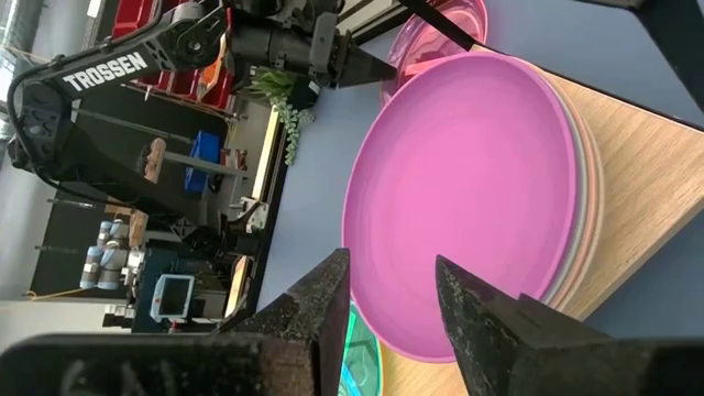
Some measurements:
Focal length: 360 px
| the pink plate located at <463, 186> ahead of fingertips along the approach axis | 0.132 m |
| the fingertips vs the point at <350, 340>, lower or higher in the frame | higher |
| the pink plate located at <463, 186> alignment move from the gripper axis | right: 0.064 m, then down: 0.020 m |
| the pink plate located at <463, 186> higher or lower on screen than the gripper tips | higher |
